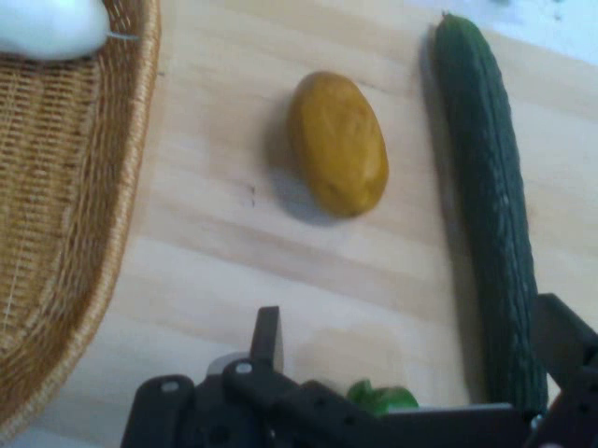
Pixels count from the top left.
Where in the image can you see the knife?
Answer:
The camera can't see the knife from here.
